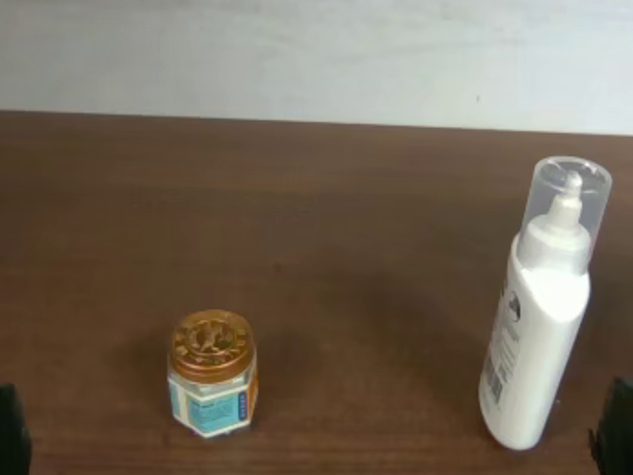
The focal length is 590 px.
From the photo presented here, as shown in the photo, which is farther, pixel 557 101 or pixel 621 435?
pixel 557 101

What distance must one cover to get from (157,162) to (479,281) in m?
0.308

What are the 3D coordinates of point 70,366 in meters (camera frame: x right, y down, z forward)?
(-0.138, 0.072, 0.335)

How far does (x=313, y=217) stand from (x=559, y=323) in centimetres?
25.2

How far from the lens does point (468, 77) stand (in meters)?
0.591

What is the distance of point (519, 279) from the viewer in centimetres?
25.5

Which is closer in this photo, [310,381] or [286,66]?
[310,381]

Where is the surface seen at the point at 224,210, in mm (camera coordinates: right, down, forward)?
(-74, -22, 475)

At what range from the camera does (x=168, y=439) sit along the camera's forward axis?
0.296 metres

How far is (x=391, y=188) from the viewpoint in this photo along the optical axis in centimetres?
51.4

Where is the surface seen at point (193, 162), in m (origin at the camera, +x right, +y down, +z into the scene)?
(-0.114, -0.069, 0.544)

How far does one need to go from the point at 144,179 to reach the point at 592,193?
38.3cm

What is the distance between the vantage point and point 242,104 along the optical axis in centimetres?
61.7

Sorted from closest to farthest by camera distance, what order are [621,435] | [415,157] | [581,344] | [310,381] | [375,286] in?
[621,435] → [310,381] → [581,344] → [375,286] → [415,157]

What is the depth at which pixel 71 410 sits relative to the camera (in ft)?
1.016

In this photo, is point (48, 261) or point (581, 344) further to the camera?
point (48, 261)

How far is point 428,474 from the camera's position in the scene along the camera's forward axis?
11.12 inches

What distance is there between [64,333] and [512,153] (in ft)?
1.413

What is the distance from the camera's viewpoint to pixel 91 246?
430mm

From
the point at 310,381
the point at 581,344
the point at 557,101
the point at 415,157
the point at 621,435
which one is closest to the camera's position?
the point at 621,435

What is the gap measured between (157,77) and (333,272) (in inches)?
12.67

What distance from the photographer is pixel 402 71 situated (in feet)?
1.933

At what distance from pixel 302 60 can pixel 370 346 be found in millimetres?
340
